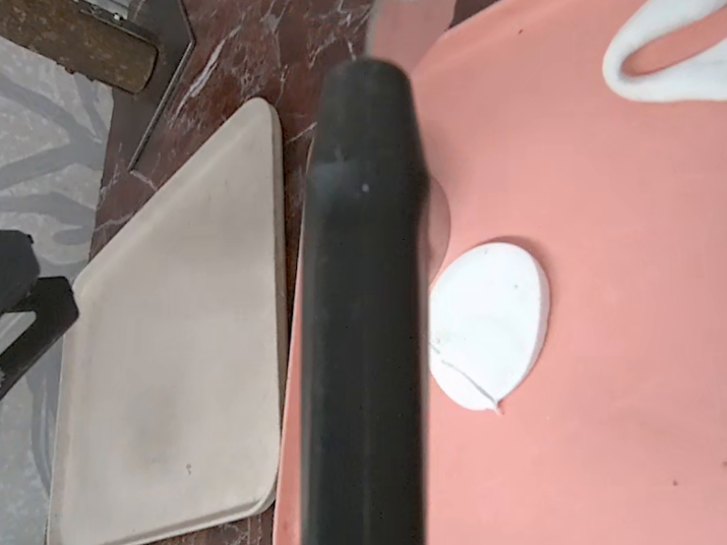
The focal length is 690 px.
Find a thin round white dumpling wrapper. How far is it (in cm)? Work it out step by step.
Location: (491, 292)
Opposite edges: (488, 243), (488, 410)
Size in pixels = 410 - 243 = 167 px
Real size ~ 6.7 cm
Depth = focal length * real size / size in pixels = 690 * 6.7 / 167 = 27.7 cm
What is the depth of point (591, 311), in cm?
26.3
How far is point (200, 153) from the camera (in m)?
0.536
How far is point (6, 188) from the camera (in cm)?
76.1
